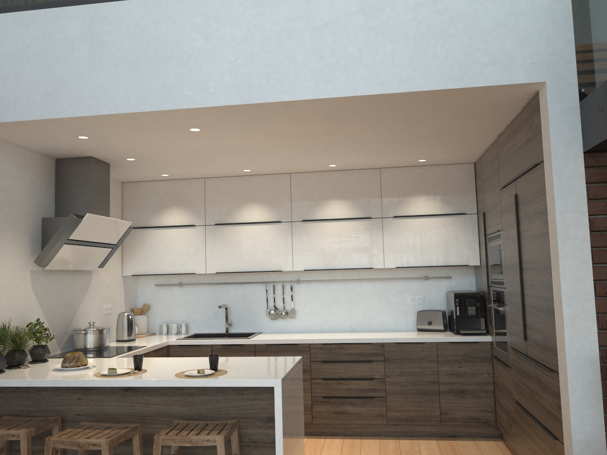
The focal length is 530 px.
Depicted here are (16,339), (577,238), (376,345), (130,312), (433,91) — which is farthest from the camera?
(130,312)

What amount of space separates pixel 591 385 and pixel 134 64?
306cm

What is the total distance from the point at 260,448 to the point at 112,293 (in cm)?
260

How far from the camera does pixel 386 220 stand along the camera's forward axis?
16.1 ft

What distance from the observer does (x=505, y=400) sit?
4014mm

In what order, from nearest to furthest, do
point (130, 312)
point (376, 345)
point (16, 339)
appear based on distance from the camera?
point (16, 339), point (376, 345), point (130, 312)

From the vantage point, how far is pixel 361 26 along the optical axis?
2966 millimetres

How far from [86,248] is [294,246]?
183 cm

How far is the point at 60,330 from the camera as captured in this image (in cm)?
419

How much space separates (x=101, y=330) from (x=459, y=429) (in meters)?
3.10

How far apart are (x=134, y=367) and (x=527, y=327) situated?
2474mm

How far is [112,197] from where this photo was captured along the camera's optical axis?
512cm

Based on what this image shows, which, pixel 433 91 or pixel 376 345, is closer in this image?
pixel 433 91

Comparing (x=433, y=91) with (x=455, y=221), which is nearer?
(x=433, y=91)

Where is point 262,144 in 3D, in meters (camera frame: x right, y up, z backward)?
(-0.31, 0.62, -3.97)

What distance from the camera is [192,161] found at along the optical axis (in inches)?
176

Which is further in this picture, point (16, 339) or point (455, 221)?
point (455, 221)

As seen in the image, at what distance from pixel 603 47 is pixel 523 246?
129 centimetres

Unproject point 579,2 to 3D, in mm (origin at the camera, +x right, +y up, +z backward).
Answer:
(1480, 1210, -2819)

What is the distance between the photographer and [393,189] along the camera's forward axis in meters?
4.94

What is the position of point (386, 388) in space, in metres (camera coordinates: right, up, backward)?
(0.71, -1.39, -4.53)

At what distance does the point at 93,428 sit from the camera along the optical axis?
294 centimetres

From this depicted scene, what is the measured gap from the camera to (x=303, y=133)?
3671mm
